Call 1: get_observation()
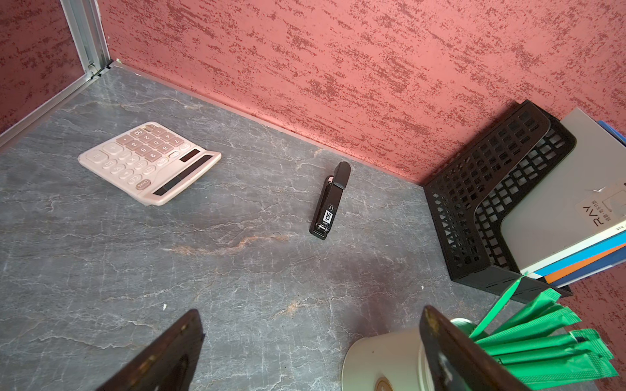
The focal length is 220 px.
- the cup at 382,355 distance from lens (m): 0.23
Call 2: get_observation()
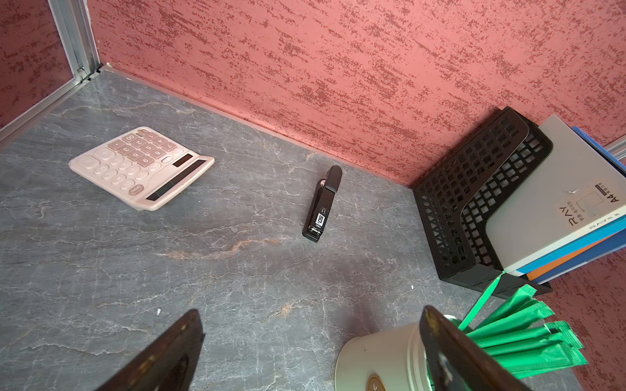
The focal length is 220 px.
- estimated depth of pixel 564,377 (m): 0.49
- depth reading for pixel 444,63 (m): 0.43
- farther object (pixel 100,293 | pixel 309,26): pixel 309,26
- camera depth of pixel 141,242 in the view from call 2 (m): 0.28
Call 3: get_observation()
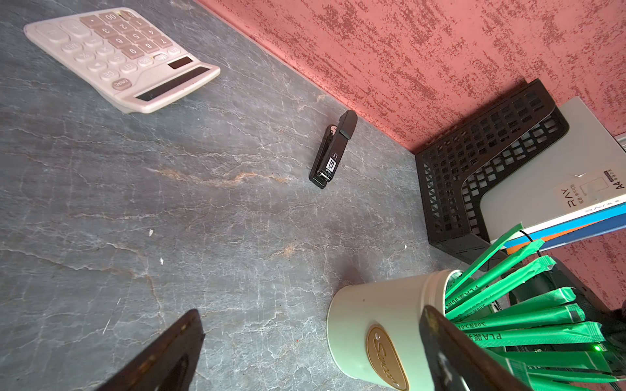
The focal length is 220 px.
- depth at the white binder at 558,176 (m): 0.41
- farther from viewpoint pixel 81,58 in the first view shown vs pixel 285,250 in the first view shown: pixel 81,58 in the first view shown
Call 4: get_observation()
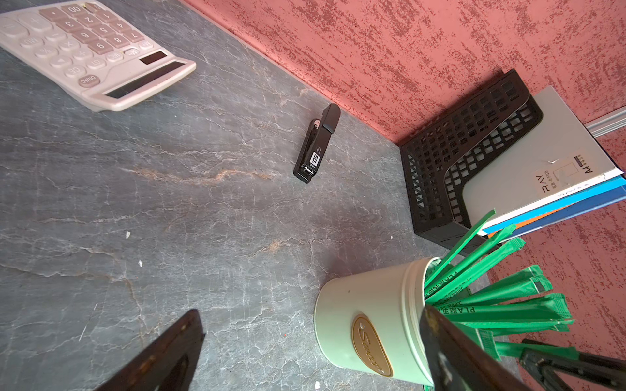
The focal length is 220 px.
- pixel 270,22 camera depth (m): 0.42
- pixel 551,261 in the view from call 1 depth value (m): 0.40
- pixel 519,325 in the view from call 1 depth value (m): 0.20
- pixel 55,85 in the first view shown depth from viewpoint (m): 0.38
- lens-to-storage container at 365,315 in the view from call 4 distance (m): 0.23
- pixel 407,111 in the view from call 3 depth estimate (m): 0.56
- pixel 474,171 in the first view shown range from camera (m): 0.50
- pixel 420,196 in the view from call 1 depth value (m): 0.60
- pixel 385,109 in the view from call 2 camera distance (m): 0.50
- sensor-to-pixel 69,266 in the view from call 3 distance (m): 0.18
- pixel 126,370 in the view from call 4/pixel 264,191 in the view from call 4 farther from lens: pixel 264,191 in the view from call 4
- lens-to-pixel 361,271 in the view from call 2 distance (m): 0.41
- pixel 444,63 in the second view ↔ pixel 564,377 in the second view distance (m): 0.70
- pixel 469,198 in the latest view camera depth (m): 0.53
